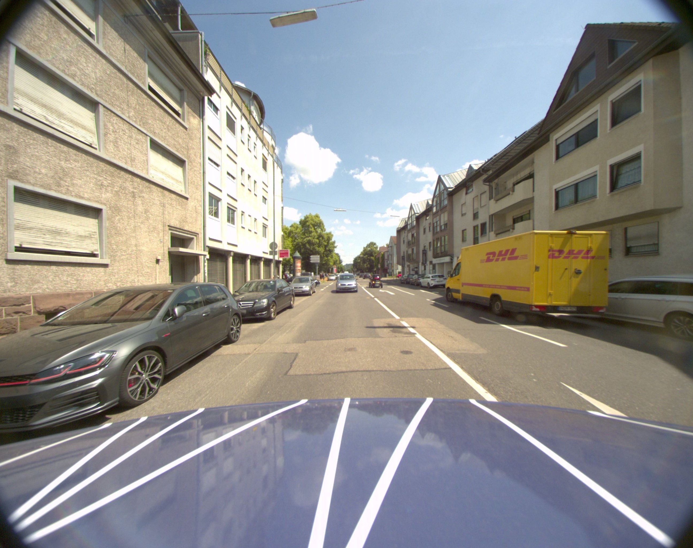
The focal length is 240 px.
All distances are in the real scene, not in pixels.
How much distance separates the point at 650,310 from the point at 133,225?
15115mm

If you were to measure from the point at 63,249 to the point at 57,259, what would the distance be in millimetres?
261

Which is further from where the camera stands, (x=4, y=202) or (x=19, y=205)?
(x=19, y=205)

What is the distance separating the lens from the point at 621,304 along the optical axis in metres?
7.01

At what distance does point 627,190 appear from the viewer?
9.85 meters

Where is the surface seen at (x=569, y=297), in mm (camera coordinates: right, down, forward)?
(6117, 583, 6705)

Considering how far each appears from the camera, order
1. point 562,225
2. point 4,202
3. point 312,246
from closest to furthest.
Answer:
1. point 4,202
2. point 562,225
3. point 312,246

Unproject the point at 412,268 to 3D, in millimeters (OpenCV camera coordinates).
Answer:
(11949, -1528, 45082)

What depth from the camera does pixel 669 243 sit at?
903 centimetres

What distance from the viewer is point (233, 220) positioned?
1484 cm

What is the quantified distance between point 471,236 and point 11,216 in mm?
27923

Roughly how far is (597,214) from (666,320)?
7438 millimetres

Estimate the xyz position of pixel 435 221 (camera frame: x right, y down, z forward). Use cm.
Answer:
(1170, -735, 3258)

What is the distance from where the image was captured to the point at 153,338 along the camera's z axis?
10.8ft

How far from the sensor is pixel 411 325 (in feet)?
24.6

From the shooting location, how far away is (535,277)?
6708 millimetres

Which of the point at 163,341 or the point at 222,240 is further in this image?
the point at 222,240

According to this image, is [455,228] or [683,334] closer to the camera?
[683,334]

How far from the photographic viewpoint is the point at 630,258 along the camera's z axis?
10360 millimetres

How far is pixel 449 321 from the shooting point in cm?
823

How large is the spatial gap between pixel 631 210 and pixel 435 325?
986cm

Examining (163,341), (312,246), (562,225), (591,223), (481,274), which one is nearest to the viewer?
(163,341)

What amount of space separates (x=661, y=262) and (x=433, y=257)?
2547 cm
